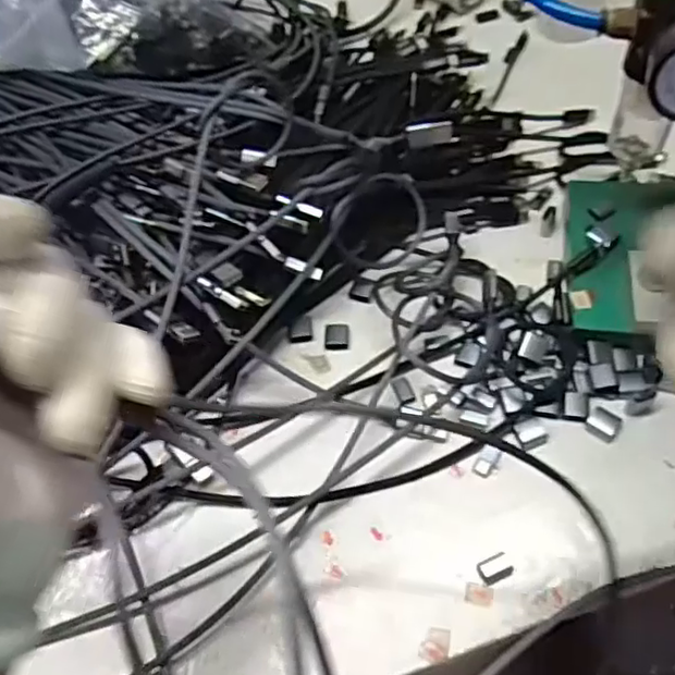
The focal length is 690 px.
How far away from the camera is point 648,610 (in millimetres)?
992

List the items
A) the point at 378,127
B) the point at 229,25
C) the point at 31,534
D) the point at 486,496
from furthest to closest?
the point at 229,25, the point at 378,127, the point at 486,496, the point at 31,534

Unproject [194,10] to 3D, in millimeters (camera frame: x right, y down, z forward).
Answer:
(-100, -228, 478)

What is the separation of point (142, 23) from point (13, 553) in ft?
1.245

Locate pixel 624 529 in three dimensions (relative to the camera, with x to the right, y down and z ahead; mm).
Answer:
(139, 93, 332)

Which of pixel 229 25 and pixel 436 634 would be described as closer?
pixel 436 634

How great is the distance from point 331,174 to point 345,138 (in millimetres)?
52

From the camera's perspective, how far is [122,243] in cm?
38.0

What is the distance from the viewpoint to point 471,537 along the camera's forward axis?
0.333 meters

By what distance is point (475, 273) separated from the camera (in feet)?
1.379

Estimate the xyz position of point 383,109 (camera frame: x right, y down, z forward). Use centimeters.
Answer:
(3.1, -15.1, 45.4)

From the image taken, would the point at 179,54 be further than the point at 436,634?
Yes

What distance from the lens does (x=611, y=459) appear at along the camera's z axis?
0.353 meters

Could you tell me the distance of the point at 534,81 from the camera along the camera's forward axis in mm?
530

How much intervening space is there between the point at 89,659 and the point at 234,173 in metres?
0.291

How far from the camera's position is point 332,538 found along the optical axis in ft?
1.110

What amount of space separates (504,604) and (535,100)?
1.217ft

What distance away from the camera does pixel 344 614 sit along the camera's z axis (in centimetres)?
32.0

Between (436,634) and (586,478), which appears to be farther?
(586,478)

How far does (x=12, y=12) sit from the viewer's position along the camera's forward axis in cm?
44.1

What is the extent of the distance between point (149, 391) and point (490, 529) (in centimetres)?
20.2

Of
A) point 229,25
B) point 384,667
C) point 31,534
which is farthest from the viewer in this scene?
point 229,25

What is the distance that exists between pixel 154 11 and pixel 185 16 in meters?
0.022
